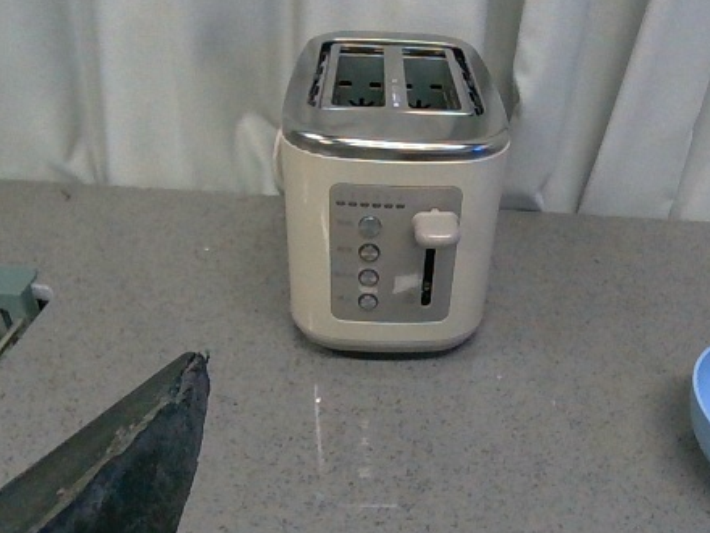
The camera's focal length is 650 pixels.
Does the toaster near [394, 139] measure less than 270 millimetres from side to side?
Yep

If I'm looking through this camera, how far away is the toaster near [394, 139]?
0.393 metres

